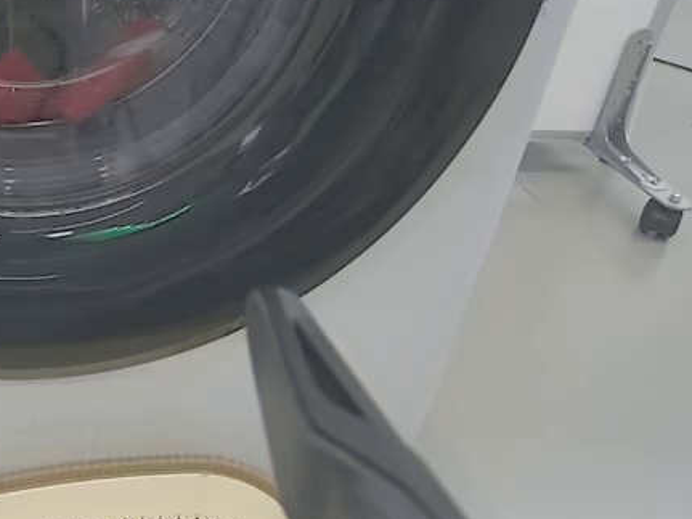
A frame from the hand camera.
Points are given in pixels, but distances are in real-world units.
### How far off is the point at (217, 249) from the point at (488, 423)? Roughly is fine.
About 47 cm.

### Please determine how far apart the point at (606, 2) and the point at (683, 474) are. Roughly is fine.
About 62 cm.

### Quick one: the point at (488, 423) or the point at (225, 243), which is farther out from the camera?
The point at (488, 423).

### Is the distance from the camera to the point at (73, 156) smaller than the distance from the camera to the point at (683, 474)?
Yep.

### Estimate how far from the lens the point at (606, 2) is. Roughly is fine.
About 114 cm.

### Report the depth value at the point at (217, 249). Roughly is fine.
About 40 cm.

### camera to the point at (118, 98) distance pls
Roughly is fine.
About 42 cm.

